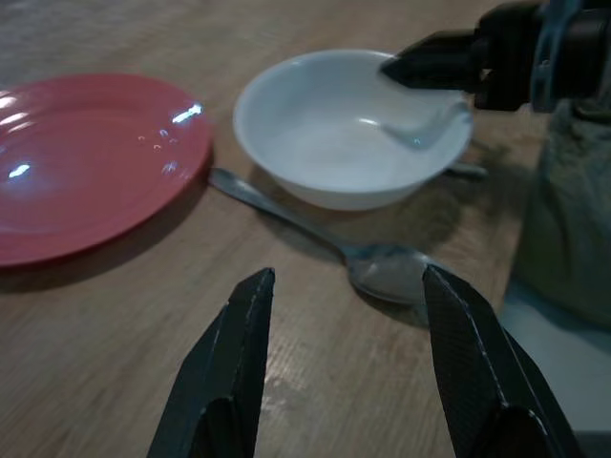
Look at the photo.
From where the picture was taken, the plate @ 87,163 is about 28.8 centimeters away.
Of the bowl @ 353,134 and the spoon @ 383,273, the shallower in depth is the spoon.
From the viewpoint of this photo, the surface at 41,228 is 25.0 centimeters away.
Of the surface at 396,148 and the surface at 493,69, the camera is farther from the surface at 396,148.
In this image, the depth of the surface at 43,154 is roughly 29.6 centimeters.
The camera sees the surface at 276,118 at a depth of 30.9 centimeters.
